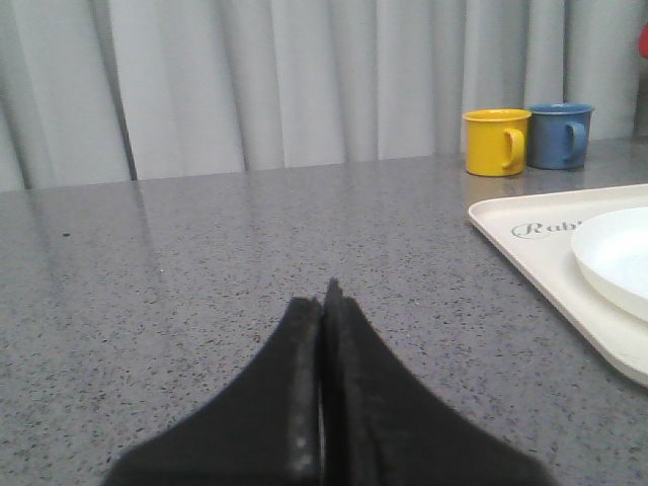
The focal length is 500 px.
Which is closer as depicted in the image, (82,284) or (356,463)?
(356,463)

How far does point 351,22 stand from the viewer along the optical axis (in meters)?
0.657

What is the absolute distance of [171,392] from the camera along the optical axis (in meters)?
0.260

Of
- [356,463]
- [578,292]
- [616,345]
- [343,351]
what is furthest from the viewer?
[578,292]

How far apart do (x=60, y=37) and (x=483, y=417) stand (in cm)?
64.7

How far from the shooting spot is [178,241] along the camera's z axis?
18.48 inches

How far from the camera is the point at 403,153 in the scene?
28.29 inches

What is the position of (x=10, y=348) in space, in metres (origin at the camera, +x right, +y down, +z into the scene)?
(-0.197, 0.080, 0.314)

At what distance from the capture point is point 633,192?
0.467 meters

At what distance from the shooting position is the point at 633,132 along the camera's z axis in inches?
28.63

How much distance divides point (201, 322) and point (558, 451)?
0.703ft

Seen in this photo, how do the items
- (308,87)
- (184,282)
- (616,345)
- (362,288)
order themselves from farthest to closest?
(308,87) → (184,282) → (362,288) → (616,345)

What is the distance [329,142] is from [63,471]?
54.9 cm

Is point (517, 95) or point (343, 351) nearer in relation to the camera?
point (343, 351)

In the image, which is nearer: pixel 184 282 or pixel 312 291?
pixel 312 291

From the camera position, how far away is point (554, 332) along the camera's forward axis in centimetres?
28.0

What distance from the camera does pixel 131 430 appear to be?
236mm

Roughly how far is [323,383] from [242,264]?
0.310 meters

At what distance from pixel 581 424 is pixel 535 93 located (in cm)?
57.9

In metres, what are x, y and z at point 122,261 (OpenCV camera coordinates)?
(-0.177, 0.036, 0.434)

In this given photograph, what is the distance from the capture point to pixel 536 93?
69.6 cm

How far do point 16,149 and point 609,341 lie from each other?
0.733 meters

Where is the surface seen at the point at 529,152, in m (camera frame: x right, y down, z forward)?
(0.251, -0.084, 0.614)
